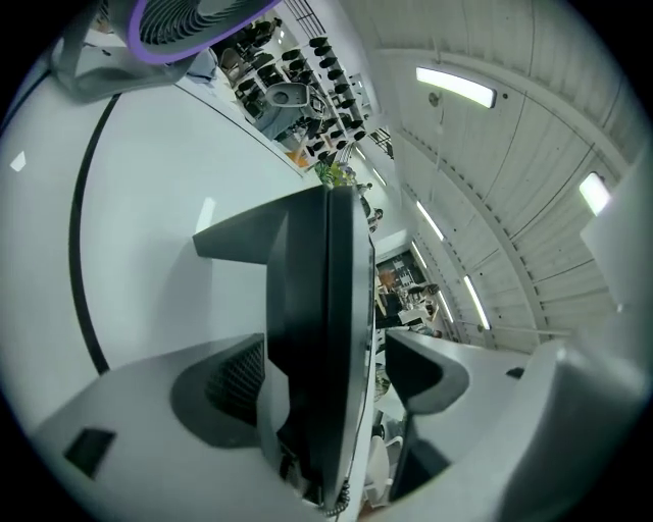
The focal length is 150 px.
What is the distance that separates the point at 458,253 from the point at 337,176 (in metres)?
4.208

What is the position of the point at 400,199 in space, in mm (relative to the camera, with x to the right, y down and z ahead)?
(2375, -1996, 4526)

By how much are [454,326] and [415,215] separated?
392.7 cm

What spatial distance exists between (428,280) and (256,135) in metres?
5.899

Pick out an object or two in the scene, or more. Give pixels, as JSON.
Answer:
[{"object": "black handset", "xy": [321, 306]}]

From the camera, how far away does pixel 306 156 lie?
9.076 ft

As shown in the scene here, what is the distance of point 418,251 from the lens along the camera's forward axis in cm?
508.6

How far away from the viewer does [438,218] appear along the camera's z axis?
138.26 inches

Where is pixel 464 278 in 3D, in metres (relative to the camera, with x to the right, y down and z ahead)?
(2.921, 0.383, 2.626)

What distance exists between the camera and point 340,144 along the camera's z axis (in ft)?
8.539

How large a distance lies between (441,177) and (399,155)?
1.445 m

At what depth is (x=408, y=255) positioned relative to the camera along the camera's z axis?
5.156 metres

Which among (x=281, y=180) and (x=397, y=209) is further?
(x=397, y=209)

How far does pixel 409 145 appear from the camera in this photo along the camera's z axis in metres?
2.741

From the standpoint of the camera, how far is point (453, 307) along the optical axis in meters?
4.128

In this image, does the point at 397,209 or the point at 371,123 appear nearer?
the point at 371,123

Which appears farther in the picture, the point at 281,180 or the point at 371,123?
the point at 371,123

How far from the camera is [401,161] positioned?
3545 millimetres
